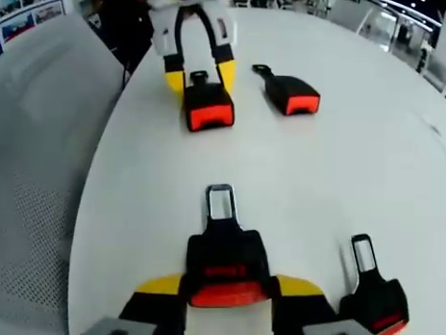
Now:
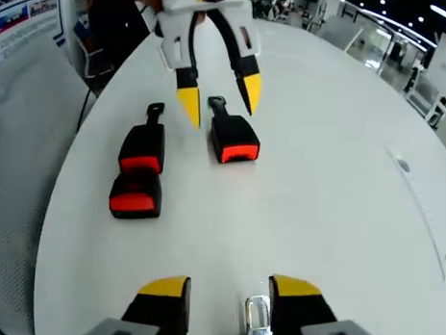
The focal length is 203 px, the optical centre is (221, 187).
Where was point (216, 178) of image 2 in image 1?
[280, 129]
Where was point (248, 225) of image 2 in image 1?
[327, 169]
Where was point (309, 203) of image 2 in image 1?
[371, 151]
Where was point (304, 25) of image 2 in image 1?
[309, 13]
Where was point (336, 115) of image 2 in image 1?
[368, 83]
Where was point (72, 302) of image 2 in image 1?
[126, 279]
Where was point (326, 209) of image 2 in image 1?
[386, 157]
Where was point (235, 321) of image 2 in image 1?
[338, 267]
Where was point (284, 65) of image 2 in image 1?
[308, 44]
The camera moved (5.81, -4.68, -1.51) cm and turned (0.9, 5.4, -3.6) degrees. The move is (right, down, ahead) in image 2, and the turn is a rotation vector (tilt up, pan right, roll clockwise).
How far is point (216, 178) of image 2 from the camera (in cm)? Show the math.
In image 1: (280, 129)
Lens distortion: too large to triangulate
Depth by eye ≈ 23.0 cm
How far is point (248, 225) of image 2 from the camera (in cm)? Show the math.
In image 1: (327, 169)
Lens distortion: too large to triangulate
Depth by eye ≈ 19.8 cm
